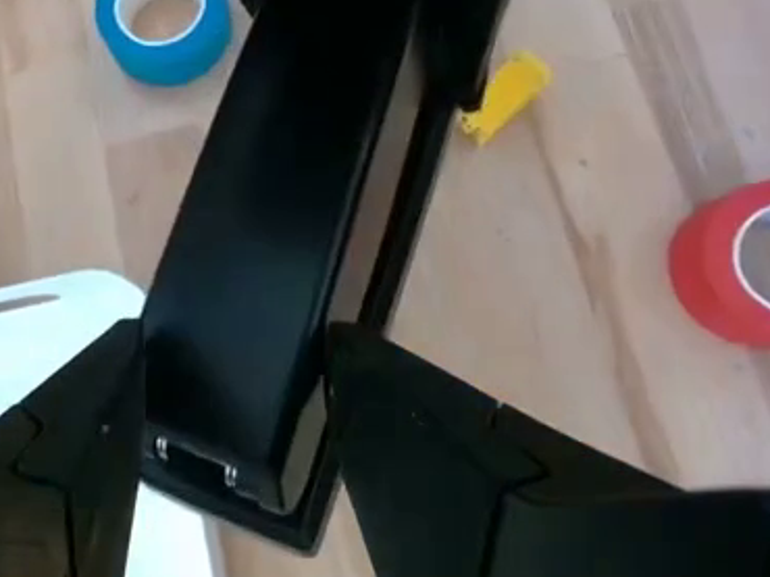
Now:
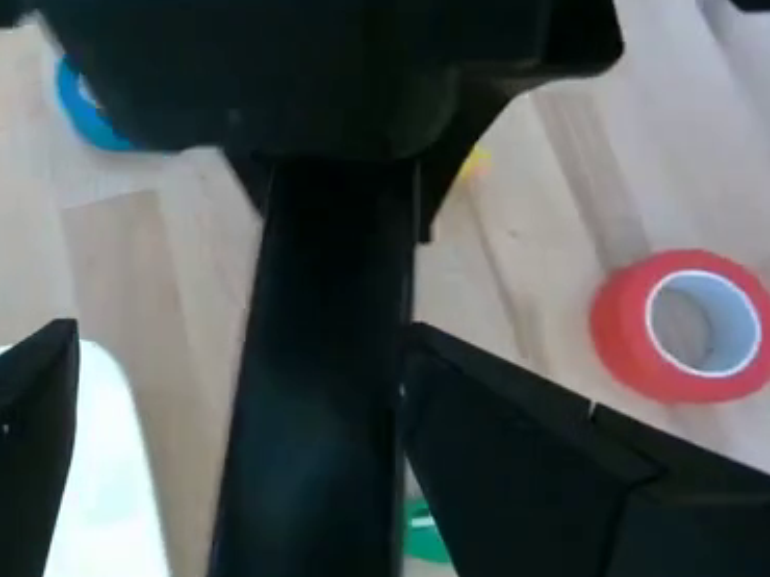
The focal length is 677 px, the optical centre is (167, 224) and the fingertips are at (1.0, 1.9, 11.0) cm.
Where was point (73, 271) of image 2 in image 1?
[116, 206]
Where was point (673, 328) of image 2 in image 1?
[768, 266]
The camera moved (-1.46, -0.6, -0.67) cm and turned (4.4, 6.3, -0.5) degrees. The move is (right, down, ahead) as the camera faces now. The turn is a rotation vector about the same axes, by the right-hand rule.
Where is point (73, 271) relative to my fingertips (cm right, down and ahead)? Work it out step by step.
In image 1: (116, 206)
Lens distortion: small
With the camera's turn undone = (116, 206) rotated by (-4.4, -6.3, 0.5) degrees = (40, 257)
Disparity in x = 40 - 73 = -33 px
Pixels from centre = 40 - 167 = -127 px
Depth = (focal length * move right - pixels from centre * move ahead) / disparity = (677 * (-1.46) - (-127) * (-0.67)) / (-33) = (-988.42 - 85.09) / (-33) = -1073.51 / (-33) = 32.5 cm
Right of the camera = (x - centre x) * depth / focal length = (73 - 167) * 32.5 / 677 = -4.5 cm
Down from the camera = (y - centre y) * depth / focal length = (271 - 224) * 32.5 / 677 = 2.3 cm
Offset = (right, down, depth) - fingertips = (-4.5, 2.3, 32.5) - (1.0, 1.9, 11.0) = (-5.5, 0.4, 21.5) cm
Would closing now pinch that exact spot? no
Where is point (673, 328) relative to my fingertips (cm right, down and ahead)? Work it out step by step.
In image 1: (768, 266)
Lens distortion: small
With the camera's turn undone = (768, 266) rotated by (-4.4, -6.3, 0.5) degrees = (650, 317)
Disparity in x = 650 - 673 = -23 px
Pixels from centre = 650 - 167 = 483 px
Depth = (focal length * move right - pixels from centre * move ahead) / disparity = (677 * (-1.46) - 483 * (-0.67)) / (-23) = (-988.42 - (-323.61)) / (-23) = -664.81 / (-23) = 28.9 cm
Right of the camera: about 21.9 cm
Down from the camera: about 4.5 cm
Offset = (right, down, depth) - fingertips = (21.9, 4.5, 28.9) - (1.0, 1.9, 11.0) = (20.9, 2.6, 17.9) cm
Would closing now pinch that exact spot? no
